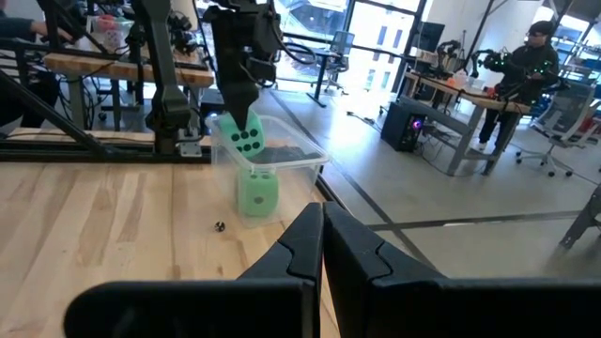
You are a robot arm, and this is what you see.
Am I, at my fingertips, closer than 20 centimetres to the green die at column 257, row 183? (Y/N) N
